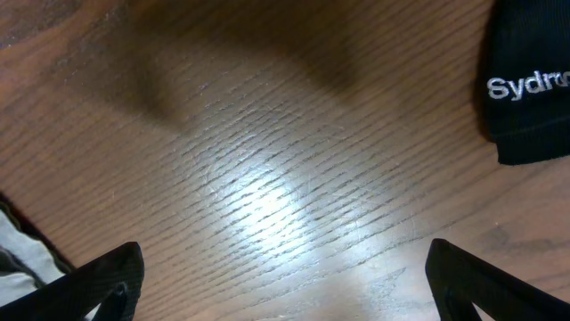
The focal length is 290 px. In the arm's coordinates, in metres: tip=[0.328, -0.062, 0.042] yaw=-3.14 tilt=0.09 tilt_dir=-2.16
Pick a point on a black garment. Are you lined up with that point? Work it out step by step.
Black garment: pixel (527, 72)
Where the gripper would land: (277, 191)
Offset right in the picture ≈ 0.106 m
Offset up in the picture ≈ 0.059 m
Picture right, in the arm's axes = (cos(yaw), sin(yaw)) = (cos(-3.14), sin(-3.14)) = (-1.000, -0.002)
Picture up, in the arm's axes = (-sin(yaw), cos(yaw)) = (0.002, -1.000)
Move = offset right × picture right + offset up × picture up = 0.106 × (-1.000, -0.002) + 0.059 × (0.002, -1.000) = (-0.106, -0.059) m
Goal = tip + move = (0.328, -0.062) + (-0.106, -0.059) = (0.222, -0.121) m
Distance to move = √((-0.106)² + (-0.059)²) = 0.121 m
Lined up (within 0.02 m)? 0.121 ≥ 0.02, so no
